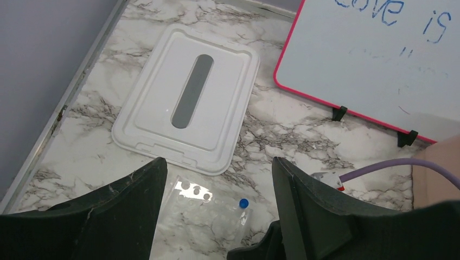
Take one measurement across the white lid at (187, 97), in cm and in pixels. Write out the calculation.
Physical span ≈ 21.3 cm
Edges: (136, 81), (244, 115)
Apparent span = √((244 - 136)² + (115 - 81)²) = 113 px
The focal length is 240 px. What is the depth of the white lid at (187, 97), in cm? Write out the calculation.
Distance = focal length · physical span / apparent span = 240 · 21.3 / 113 = 45.2 cm
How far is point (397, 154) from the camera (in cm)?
48.2
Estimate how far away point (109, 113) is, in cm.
42.7
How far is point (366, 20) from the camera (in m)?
0.406
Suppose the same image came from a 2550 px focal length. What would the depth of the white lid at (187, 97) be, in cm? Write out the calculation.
Distance = focal length · physical span / apparent span = 2550 · 21.3 / 113 = 480.7 cm
